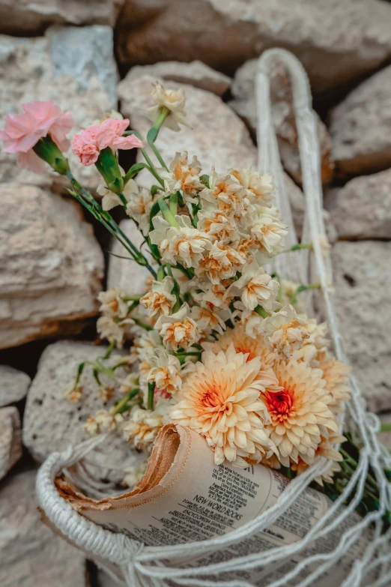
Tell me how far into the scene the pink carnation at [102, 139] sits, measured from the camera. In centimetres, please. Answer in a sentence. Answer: From the viewpoint of this photo, the pink carnation at [102, 139] is 42.5 centimetres away.
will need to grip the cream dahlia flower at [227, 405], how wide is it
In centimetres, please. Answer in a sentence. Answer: The real-world width of the cream dahlia flower at [227, 405] is close to 8.4 centimetres.
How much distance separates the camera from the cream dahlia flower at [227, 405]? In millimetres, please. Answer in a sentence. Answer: From the lens, the cream dahlia flower at [227, 405] is about 414 millimetres away.
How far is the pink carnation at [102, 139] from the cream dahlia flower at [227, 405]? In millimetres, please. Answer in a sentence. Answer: The cream dahlia flower at [227, 405] lies at a distance from the pink carnation at [102, 139] of about 210 millimetres.
